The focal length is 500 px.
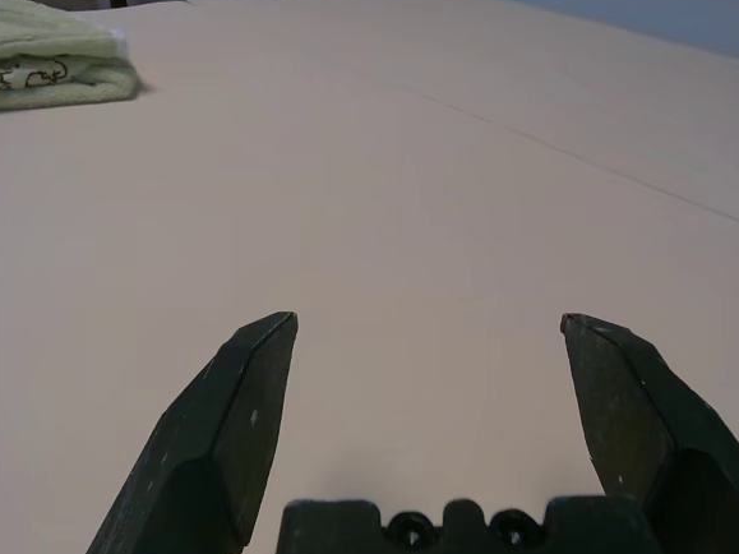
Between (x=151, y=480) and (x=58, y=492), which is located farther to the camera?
(x=58, y=492)

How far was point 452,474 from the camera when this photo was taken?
0.192 m

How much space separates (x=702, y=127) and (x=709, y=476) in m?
0.597

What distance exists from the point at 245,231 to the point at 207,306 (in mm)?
67

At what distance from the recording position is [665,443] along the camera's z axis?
0.077m

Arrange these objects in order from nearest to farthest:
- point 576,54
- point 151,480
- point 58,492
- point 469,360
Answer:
point 151,480
point 58,492
point 469,360
point 576,54

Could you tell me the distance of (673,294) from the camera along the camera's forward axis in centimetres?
30.0

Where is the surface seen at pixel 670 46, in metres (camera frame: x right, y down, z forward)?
(0.507, -0.388, 0.844)

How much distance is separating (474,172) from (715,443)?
1.106ft

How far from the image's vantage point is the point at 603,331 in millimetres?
106

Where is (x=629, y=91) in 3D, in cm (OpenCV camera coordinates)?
(32.1, -22.9, 61.8)

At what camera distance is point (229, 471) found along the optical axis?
0.081 meters

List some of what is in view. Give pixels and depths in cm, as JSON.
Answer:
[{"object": "towel", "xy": [45, 58], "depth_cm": 39.7}]

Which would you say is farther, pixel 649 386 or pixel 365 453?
pixel 365 453

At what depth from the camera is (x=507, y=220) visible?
344 millimetres

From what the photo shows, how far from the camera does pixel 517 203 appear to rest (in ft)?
1.193

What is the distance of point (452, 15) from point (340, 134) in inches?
21.70

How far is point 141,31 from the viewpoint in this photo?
1.918ft
